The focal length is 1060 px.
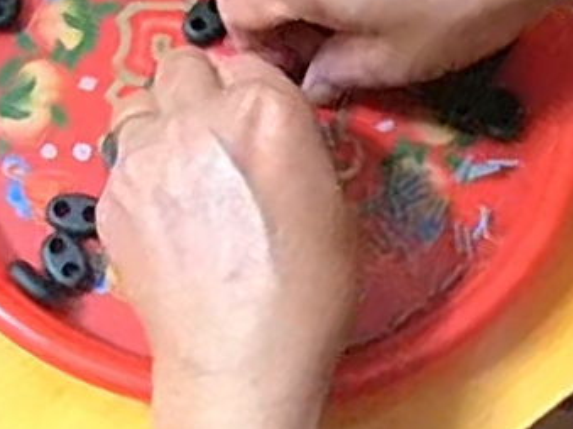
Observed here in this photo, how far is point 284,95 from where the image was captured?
311 mm

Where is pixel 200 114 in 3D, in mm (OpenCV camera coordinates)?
(-26, -29, 312)

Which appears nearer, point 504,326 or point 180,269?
point 180,269

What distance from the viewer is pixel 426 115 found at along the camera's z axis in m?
0.396

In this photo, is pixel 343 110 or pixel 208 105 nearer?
pixel 208 105

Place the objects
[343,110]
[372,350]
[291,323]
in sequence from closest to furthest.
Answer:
[291,323] → [372,350] → [343,110]

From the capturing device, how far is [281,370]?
27.8cm

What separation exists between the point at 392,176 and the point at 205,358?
0.129 m

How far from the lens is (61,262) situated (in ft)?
1.171

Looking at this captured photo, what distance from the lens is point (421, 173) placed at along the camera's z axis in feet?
1.264

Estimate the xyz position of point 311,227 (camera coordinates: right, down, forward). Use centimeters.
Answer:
(0.7, 0.4, 29.5)

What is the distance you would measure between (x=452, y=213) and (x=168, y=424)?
14.2cm

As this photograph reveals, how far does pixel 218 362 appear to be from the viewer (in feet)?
0.921

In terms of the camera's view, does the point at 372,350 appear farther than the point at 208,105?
Yes

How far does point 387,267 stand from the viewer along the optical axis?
1.217ft

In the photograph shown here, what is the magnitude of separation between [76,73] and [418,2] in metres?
0.138

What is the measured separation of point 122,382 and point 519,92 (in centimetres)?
17.9

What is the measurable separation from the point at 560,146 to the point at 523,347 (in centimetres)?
7.2

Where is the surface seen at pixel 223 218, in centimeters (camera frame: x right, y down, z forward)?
(-1.8, 0.1, 29.5)

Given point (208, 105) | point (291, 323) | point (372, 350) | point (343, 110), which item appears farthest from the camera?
point (343, 110)

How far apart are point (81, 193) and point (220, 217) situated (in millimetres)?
92

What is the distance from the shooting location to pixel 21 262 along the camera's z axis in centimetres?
35.1

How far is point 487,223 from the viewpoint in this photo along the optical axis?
37.7cm
